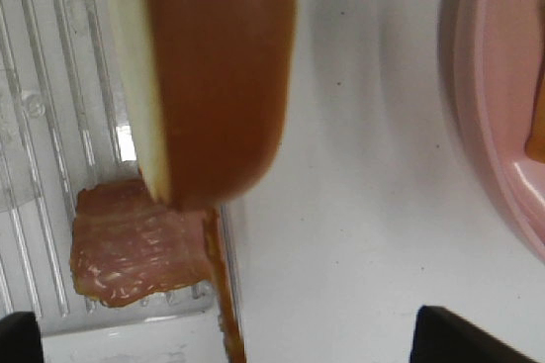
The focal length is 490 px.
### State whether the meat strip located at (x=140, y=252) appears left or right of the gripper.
It's left for the meat strip located at (x=140, y=252).

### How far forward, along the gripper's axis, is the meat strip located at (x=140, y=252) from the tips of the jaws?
Around 6.4 centimetres forward.

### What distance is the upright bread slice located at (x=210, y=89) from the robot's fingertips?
My estimate: 7.5 centimetres.

